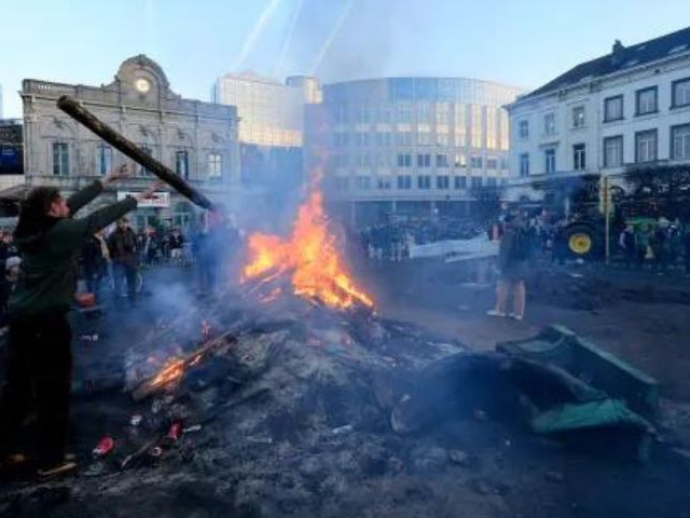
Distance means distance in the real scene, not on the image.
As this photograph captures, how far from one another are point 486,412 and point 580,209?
82.9ft

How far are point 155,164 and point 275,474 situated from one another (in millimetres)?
3813

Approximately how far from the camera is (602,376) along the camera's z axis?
567 centimetres

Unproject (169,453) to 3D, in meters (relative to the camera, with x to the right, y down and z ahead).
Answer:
(-1.41, 1.57, 4.56)

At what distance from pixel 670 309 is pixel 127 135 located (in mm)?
36518

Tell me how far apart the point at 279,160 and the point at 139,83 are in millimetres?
27062

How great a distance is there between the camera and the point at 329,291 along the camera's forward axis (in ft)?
29.7

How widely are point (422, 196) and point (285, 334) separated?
2742 inches

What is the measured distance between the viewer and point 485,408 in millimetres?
5090

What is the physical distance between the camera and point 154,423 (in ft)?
17.3

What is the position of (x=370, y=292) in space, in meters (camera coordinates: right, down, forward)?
(0.65, 0.88, 15.00)

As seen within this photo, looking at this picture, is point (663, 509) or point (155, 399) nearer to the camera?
point (663, 509)

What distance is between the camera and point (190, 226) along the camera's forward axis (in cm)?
3581

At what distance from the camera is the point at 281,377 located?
19.3 feet

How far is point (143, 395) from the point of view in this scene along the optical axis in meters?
5.89

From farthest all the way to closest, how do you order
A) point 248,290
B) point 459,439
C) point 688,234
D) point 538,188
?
point 538,188 → point 688,234 → point 248,290 → point 459,439

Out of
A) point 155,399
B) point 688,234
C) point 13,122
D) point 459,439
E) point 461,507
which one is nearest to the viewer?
point 461,507

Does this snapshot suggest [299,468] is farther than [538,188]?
No

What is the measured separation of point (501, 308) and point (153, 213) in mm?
32177

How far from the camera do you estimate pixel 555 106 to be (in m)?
46.2

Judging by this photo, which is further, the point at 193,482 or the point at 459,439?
the point at 459,439

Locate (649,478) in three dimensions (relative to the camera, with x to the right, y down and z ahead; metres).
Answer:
(2.19, 1.58, 4.27)

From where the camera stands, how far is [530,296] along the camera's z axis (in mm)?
14080
